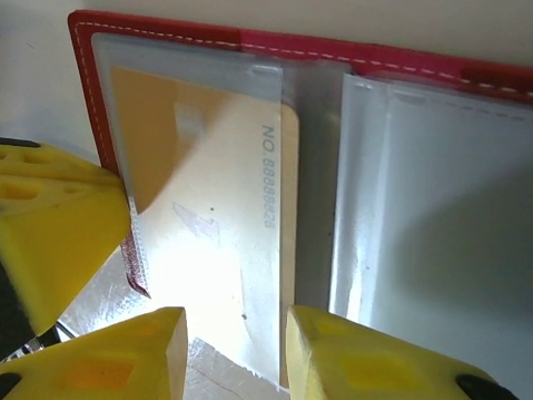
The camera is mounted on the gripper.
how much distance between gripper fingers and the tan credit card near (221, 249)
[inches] 0.9in, roughly.
